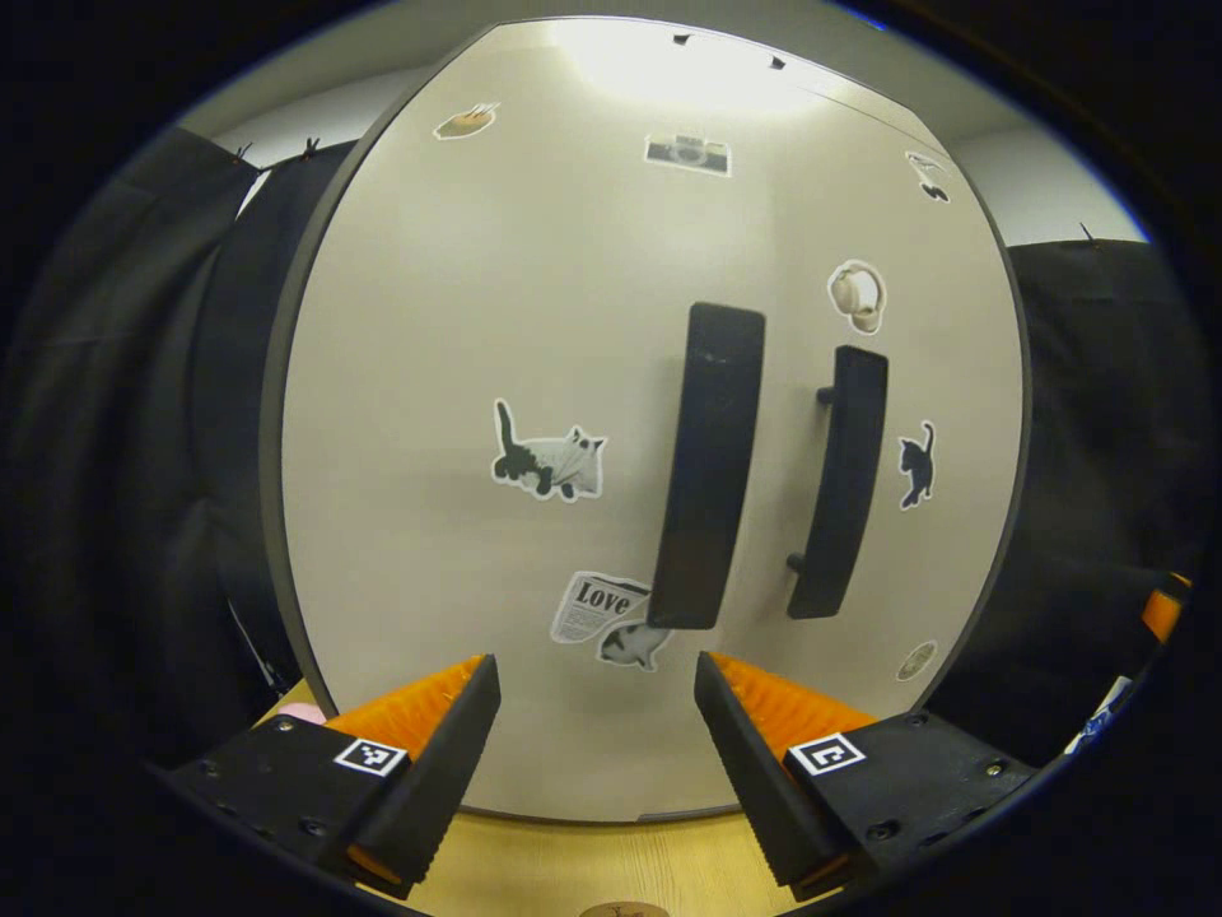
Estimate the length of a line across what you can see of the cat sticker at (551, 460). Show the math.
Actual size ≈ 4.9 cm
Edge pixels: (499, 442), (601, 478)
Apparent size = √((601 − 499)² + (478 − 442)²) = 108 px
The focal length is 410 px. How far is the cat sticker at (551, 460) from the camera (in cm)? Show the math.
Depth = focal length × actual size ÷ apparent size = 410 × 4.9 ÷ 108 = 18.6 cm
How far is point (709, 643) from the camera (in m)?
0.20
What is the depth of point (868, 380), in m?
0.14
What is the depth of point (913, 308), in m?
0.17
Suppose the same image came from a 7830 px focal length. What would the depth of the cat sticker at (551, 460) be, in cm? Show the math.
Depth = focal length × actual size ÷ apparent size = 7830 × 4.9 ÷ 108 = 355.2 cm
